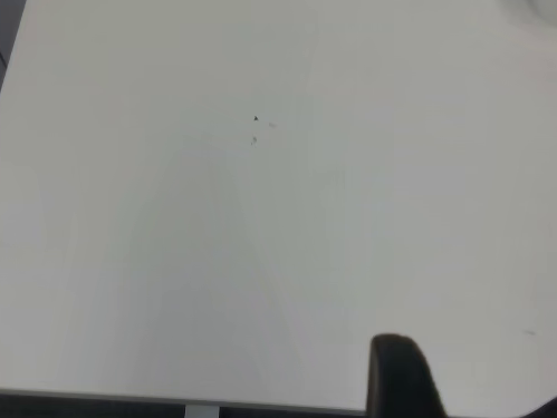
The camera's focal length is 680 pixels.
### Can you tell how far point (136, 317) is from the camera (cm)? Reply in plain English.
Point (136, 317) sits 48.6 cm from the camera.

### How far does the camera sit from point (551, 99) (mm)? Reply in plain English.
The distance from the camera to point (551, 99) is 571 mm.

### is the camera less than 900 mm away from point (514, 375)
Yes

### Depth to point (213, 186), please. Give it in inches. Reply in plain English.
From the lens, point (213, 186) is about 21.0 in away.

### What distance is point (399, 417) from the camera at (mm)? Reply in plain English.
Relative to the camera, point (399, 417) sits at a depth of 94 mm.

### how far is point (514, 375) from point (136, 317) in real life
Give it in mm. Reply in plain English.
The real-world distance between point (136, 317) and point (514, 375) is approximately 263 mm.

